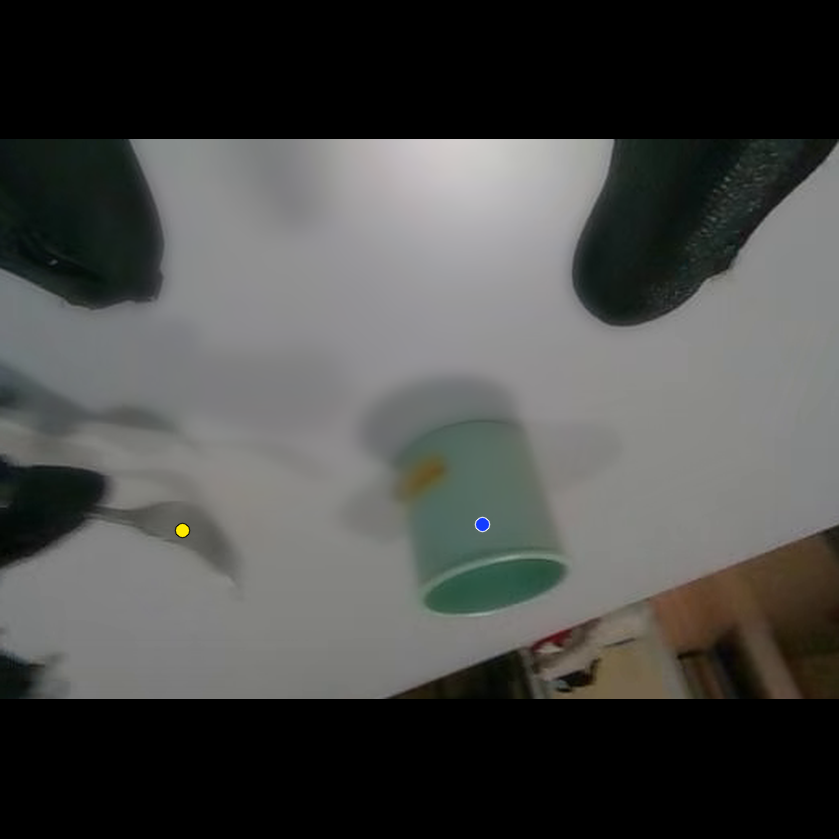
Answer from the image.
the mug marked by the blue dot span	10.6cm
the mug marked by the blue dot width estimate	7.2cm
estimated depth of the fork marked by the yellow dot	31.0cm
